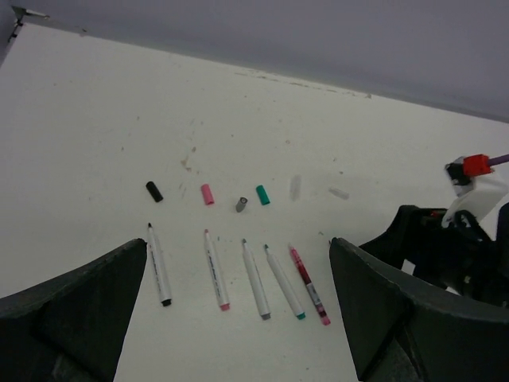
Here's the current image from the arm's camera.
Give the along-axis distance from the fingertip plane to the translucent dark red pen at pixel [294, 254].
0.155 meters
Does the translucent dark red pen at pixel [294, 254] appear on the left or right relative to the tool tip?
right
